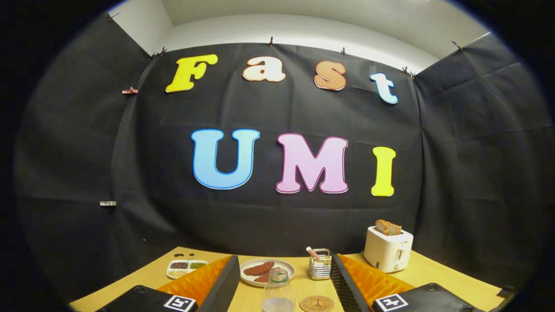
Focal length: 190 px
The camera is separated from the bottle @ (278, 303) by 22.2 centimeters.
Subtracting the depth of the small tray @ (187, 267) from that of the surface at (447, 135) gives 31.7 centimeters.
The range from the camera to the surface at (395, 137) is 94.2 centimeters.
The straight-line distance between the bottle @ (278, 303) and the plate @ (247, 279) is 27.1 centimeters.
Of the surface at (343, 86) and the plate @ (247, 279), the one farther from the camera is the surface at (343, 86).
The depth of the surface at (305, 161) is 83.4 centimeters.
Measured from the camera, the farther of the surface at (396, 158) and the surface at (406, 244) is the surface at (396, 158).
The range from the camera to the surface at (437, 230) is 72.0 centimeters.
